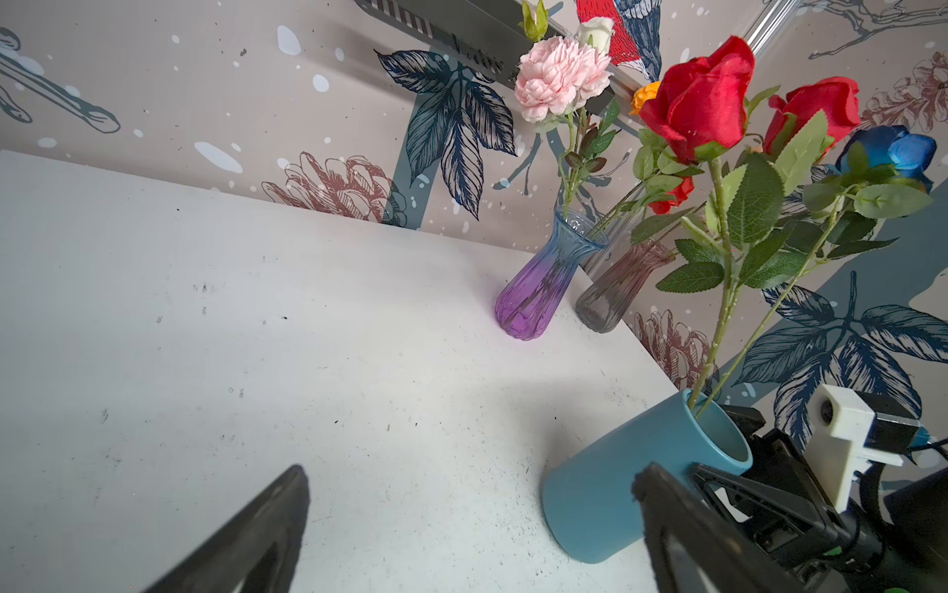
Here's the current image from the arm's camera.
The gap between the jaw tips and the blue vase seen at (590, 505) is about 13.1 inches.
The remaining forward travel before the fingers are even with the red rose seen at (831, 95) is 8.5 inches.
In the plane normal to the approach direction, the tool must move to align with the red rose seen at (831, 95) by 10.7 inches right and 3.8 inches up.
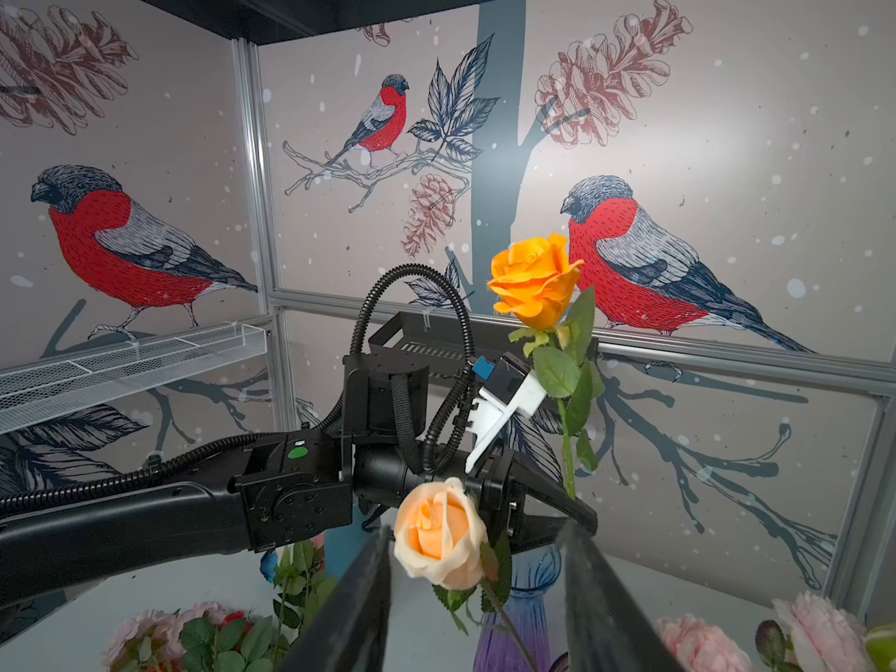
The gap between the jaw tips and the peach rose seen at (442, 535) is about 3.1 inches.
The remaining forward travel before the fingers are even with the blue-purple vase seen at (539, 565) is 9.3 inches.
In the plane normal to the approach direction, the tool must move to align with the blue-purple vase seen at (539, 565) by 3.1 inches right and 14.7 inches down.
